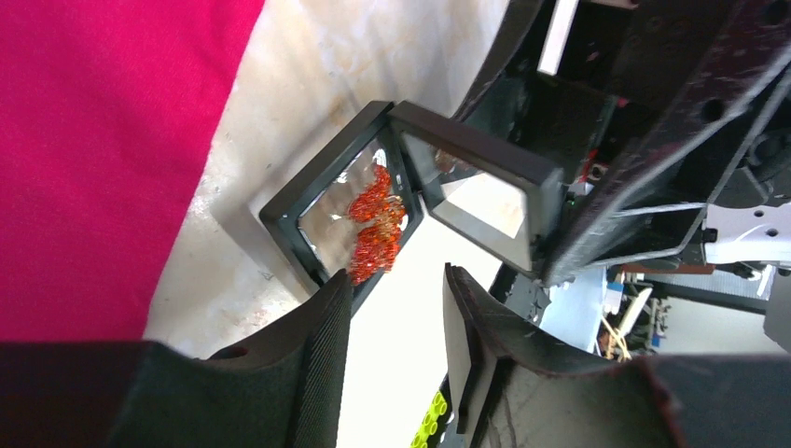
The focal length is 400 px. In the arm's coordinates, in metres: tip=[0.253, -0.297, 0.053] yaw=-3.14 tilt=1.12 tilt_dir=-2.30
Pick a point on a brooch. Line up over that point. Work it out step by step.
Brooch: pixel (376, 224)
Spot straight below the gripper: (350, 266)
Error right in the image ≈ 0.009 m
Error up in the image ≈ 0.017 m
Image right, in the arm's axes = (cos(yaw), sin(yaw)) = (cos(-3.14), sin(-3.14)) = (-1.000, -0.002)
Image up, in the arm's axes = (-sin(yaw), cos(yaw)) = (0.002, -1.000)
Move = error right · image right + error up · image up = 0.009 · (-1.000, -0.002) + 0.017 · (0.002, -1.000) = (-0.009, -0.017) m
Goal = tip + move = (0.253, -0.297) + (-0.009, -0.017) = (0.244, -0.314) m
Distance to move = √((-0.009)² + (-0.017)²) = 0.019 m
Already lined up (within 0.02 m)? 0.019 < 0.02, so yes
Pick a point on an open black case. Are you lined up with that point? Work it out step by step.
Open black case: pixel (284, 224)
Spot straight below the gripper: (350, 266)
Error right in the image ≈ -0.036 m
Error up in the image ≈ 0.022 m
Image right, in the arm's axes = (cos(yaw), sin(yaw)) = (cos(-3.14), sin(-3.14)) = (-1.000, -0.002)
Image up, in the arm's axes = (-sin(yaw), cos(yaw)) = (0.002, -1.000)
Move = error right · image right + error up · image up = -0.036 · (-1.000, -0.002) + 0.022 · (0.002, -1.000) = (0.036, -0.022) m
Goal = tip + move = (0.253, -0.297) + (0.036, -0.022) = (0.289, -0.319) m
Distance to move = √(0.036² + (-0.022)²) = 0.042 m
Lined up (within 0.02 m)? 0.042 ≥ 0.02, so no
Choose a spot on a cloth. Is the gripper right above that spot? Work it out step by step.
Cloth: pixel (93, 140)
Spot straight below the gripper: (350, 266)
Error right in the image ≈ -0.082 m
Error up in the image ≈ 0.046 m
Image right, in the arm's axes = (cos(yaw), sin(yaw)) = (cos(-3.14), sin(-3.14)) = (-1.000, -0.002)
Image up, in the arm's axes = (-sin(yaw), cos(yaw)) = (0.002, -1.000)
Move = error right · image right + error up · image up = -0.082 · (-1.000, -0.002) + 0.046 · (0.002, -1.000) = (0.082, -0.046) m
Goal = tip + move = (0.253, -0.297) + (0.082, -0.046) = (0.335, -0.343) m
Distance to move = √(0.082² + (-0.046)²) = 0.094 m
Lined up (within 0.02 m)? 0.094 ≥ 0.02, so no
